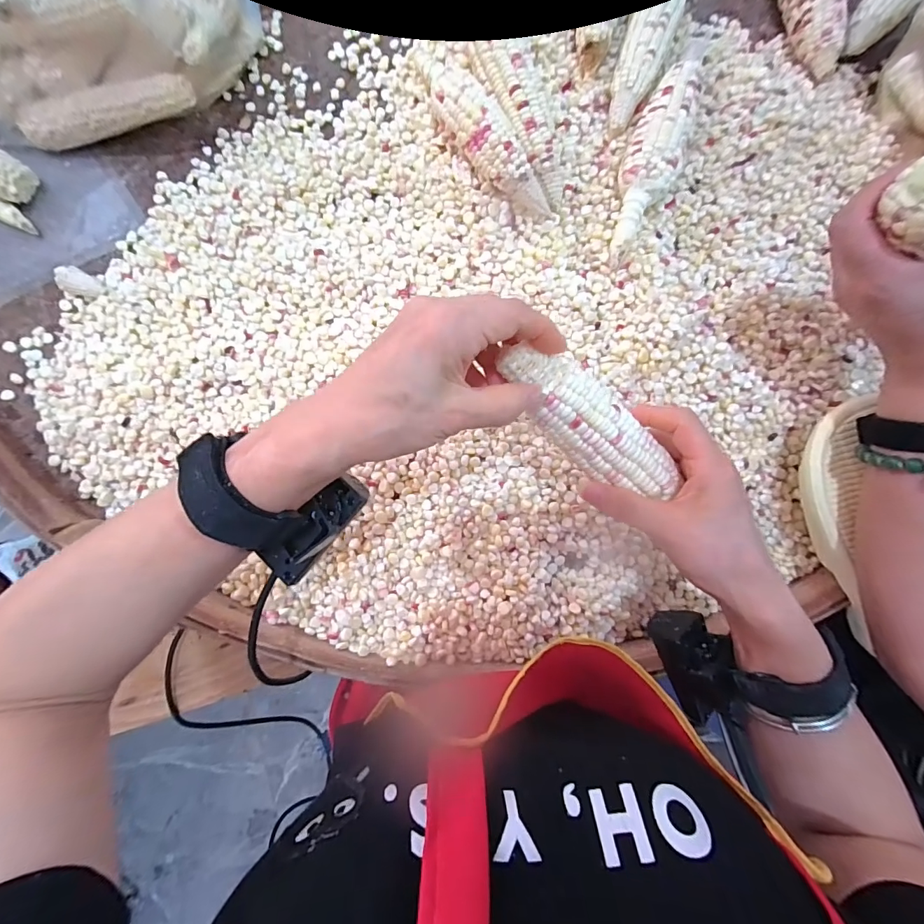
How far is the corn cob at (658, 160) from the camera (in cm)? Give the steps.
Edges: (693, 38), (621, 254)
Actual size ~ 21.0 cm
Size in pixels = sqrt((693 - 621)**2 + (254 - 38)**2) = 228 px
Focal length ~ 410 px
Distance = focal length * actual size / size in pixels = 410 * 21.0 / 228 = 37.8 cm
